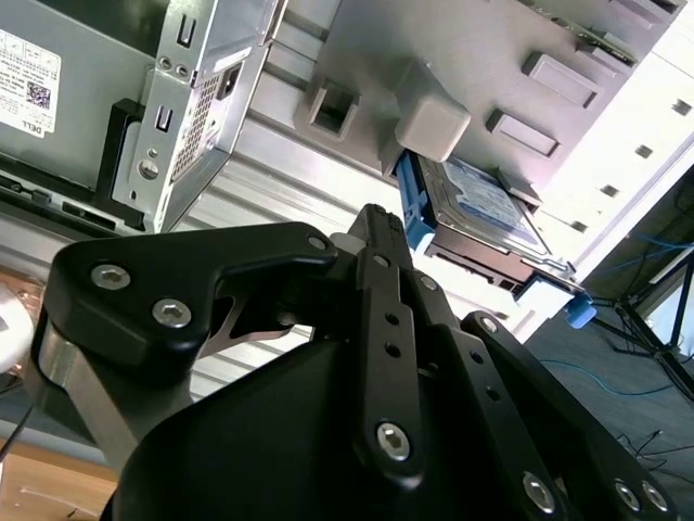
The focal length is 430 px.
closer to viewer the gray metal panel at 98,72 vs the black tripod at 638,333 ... the gray metal panel
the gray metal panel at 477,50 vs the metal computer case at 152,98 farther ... the gray metal panel
